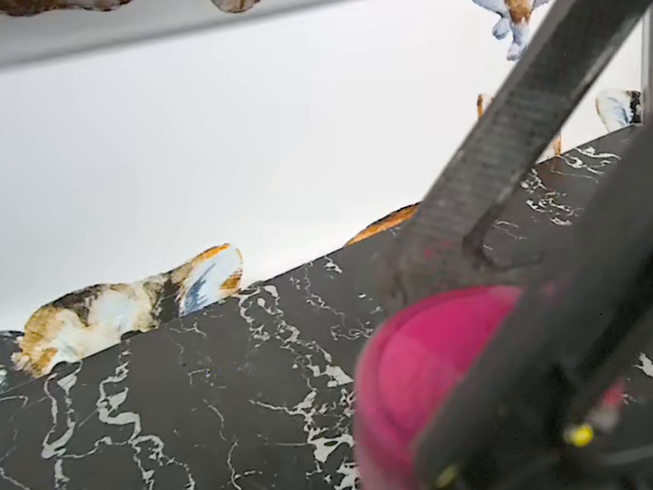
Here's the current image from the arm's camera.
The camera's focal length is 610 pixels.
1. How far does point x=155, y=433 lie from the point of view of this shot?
The distance between the lens and point x=155, y=433 is 20.5 in.
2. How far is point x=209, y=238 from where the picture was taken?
Relative to the camera, point x=209, y=238 sits at a depth of 26.8 in.
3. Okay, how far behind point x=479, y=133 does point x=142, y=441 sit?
Seen from the camera, point x=142, y=441 lies further off than point x=479, y=133 by about 16.8 in.
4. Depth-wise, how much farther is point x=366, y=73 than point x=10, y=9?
The depth of point x=366, y=73 exceeds that of point x=10, y=9 by 4.8 in.
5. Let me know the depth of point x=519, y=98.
The depth at point x=519, y=98 is 3.4 in.
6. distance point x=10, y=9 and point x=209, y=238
distance from point x=10, y=9 to point x=209, y=238 is roughly 9.7 in
